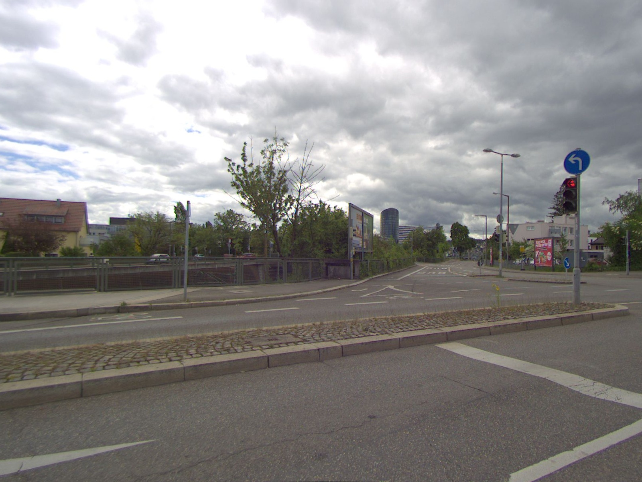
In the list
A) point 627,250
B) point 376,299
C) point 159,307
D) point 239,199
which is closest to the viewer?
point 159,307

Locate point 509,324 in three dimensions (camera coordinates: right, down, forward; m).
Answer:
(3.56, 1.52, 7.38)

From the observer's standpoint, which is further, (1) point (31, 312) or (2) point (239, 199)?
(2) point (239, 199)

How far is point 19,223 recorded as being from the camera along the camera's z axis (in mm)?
50719

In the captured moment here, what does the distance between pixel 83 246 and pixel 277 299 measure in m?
55.4

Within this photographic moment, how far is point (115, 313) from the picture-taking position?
9658 millimetres

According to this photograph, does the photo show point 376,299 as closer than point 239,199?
Yes

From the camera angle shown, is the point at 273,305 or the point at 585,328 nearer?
the point at 585,328

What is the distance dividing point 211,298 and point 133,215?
232 feet

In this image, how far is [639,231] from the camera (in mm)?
34244

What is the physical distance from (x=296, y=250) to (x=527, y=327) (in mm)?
15293

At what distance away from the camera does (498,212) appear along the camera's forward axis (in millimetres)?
26952

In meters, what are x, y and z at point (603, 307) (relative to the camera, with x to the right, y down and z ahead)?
(6.50, 1.47, 8.95)

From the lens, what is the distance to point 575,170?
382 inches

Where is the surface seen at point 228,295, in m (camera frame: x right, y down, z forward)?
(-2.88, 1.62, 12.38)

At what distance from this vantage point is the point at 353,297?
40.5 ft

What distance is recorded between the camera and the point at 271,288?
14.4 meters

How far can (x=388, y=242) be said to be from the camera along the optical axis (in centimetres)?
4768

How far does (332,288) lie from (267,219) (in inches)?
220

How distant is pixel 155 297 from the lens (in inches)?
461

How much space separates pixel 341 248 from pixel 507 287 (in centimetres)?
999

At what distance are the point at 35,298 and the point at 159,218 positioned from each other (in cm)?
6994

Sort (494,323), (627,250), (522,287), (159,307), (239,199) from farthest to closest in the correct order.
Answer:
(627,250), (239,199), (522,287), (159,307), (494,323)
